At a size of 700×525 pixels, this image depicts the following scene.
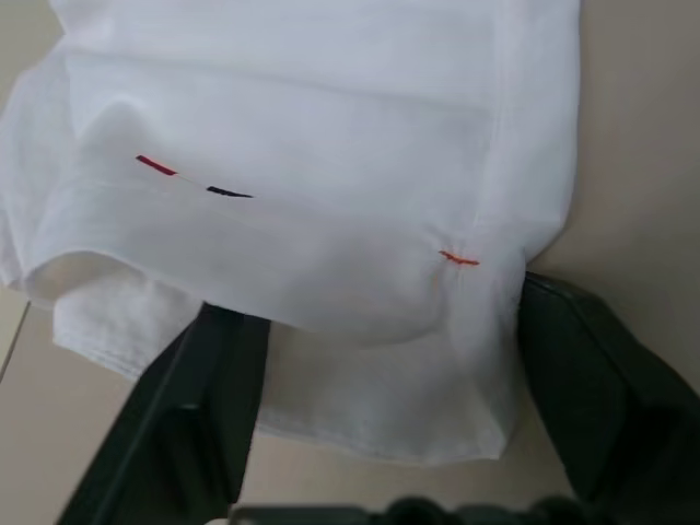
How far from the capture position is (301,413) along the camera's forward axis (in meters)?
0.090

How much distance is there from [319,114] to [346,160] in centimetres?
1.5

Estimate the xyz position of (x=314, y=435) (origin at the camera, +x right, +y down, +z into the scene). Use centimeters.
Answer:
(-0.7, 3.5, 8.9)

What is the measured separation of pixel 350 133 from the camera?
0.342ft

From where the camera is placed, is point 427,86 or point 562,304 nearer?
point 562,304

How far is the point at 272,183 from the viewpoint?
0.351 feet

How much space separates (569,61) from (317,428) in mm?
97

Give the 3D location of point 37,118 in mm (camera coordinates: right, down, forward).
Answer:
(-114, -54, 156)

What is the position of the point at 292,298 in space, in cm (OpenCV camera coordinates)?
(-1.0, 0.6, 7.8)

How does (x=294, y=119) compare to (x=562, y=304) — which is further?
(x=294, y=119)

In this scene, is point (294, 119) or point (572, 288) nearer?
point (572, 288)

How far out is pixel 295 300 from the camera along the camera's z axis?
0.078m

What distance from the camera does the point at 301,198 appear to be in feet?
0.339

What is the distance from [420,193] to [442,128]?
1.6 centimetres

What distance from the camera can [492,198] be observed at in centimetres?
9.2

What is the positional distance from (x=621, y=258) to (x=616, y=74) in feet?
0.132

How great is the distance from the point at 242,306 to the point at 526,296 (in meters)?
0.054

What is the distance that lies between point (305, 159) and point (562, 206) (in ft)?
0.195

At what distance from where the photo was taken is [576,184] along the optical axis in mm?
91

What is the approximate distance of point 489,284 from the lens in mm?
86

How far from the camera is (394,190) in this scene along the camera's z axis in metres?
0.098
